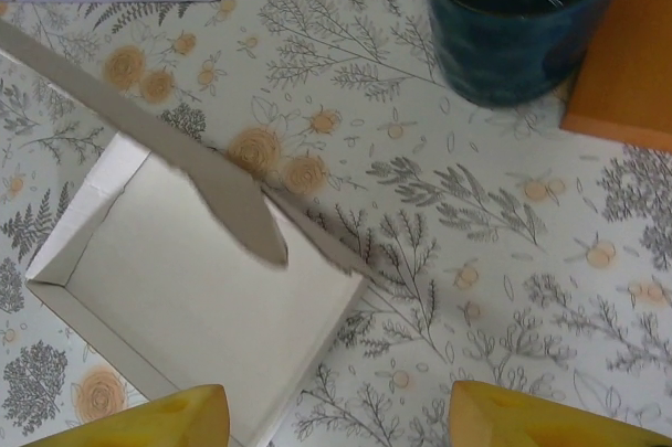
Question: From the camera's perspective, should a hand pushing the dark blue cup at (x=513, y=34) sideways away from the gripper start on its right or left side?
Answer: left

Question: A person stands in front of the camera, facing it. Which of their hands, right or left, is nearer to the box at (x=181, y=267)?
Answer: right

Question: If the orange board at (x=629, y=91) were pushed sideways toward the image's middle, would it go right or left?
Answer: left

